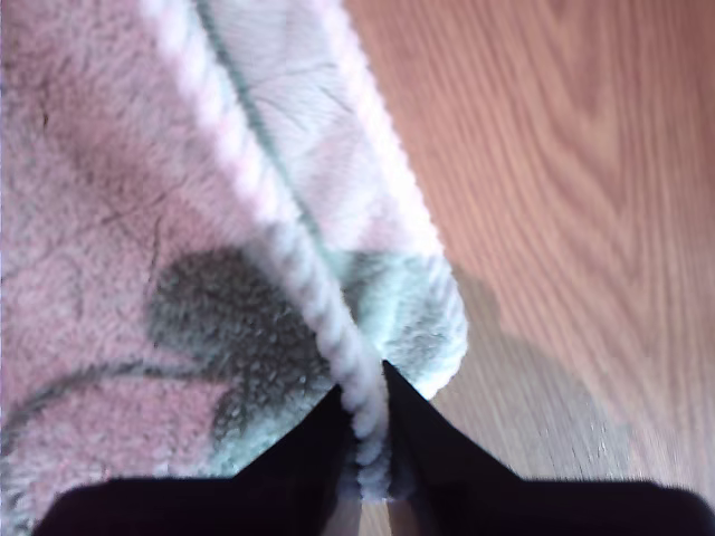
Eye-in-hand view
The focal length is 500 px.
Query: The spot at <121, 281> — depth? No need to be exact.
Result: The spot at <121, 281> has a depth from the camera of 14 cm.
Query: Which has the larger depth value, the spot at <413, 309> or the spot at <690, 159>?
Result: Checking the spot at <413, 309> against the spot at <690, 159>, the farther from the camera turns out to be the spot at <690, 159>.
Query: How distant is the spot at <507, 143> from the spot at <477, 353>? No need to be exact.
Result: Measured point to point, the spot at <477, 353> and the spot at <507, 143> are 7 cm apart.
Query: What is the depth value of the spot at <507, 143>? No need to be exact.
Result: In camera coordinates, the spot at <507, 143> has a depth of 17 cm.
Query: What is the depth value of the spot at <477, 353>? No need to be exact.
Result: Relative to the camera, the spot at <477, 353> sits at a depth of 17 cm.
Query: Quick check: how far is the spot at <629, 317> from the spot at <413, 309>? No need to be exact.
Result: Straight-line distance, the spot at <629, 317> to the spot at <413, 309>: 9 cm.
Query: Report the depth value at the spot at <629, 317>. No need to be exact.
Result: The distance between the camera and the spot at <629, 317> comes out to 19 cm.
